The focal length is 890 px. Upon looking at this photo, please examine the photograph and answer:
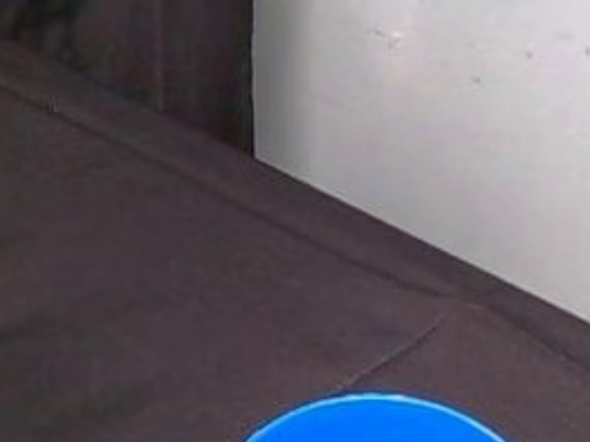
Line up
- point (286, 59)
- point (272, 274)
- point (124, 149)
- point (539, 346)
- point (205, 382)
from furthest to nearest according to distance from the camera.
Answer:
point (286, 59) → point (124, 149) → point (272, 274) → point (539, 346) → point (205, 382)

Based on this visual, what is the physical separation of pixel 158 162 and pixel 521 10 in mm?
331

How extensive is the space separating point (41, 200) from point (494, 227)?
43.1 centimetres

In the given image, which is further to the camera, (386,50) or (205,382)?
(386,50)

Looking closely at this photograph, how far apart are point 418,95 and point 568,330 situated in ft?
1.431

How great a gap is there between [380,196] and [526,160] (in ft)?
0.631

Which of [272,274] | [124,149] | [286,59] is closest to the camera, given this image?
[272,274]

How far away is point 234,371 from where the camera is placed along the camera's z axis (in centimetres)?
41.6

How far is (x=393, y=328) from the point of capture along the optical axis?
1.467 ft

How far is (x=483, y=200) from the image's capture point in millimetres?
820

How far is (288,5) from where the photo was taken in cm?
94.2

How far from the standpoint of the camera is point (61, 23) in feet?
2.893

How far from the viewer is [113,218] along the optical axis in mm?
543

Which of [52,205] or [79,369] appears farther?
[52,205]

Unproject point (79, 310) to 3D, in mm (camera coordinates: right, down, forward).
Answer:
(-111, 47, 458)

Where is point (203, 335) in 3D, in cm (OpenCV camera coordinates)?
(-4.6, 5.8, 43.9)

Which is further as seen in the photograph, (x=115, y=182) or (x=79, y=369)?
(x=115, y=182)

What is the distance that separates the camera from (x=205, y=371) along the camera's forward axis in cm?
41.6

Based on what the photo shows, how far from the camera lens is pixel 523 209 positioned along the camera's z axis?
31.07 inches

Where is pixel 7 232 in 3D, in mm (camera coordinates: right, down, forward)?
(-169, 7, 527)

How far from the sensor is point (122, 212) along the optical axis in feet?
1.802

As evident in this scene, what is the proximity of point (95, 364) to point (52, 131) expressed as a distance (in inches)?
11.12

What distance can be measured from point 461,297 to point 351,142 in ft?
1.567
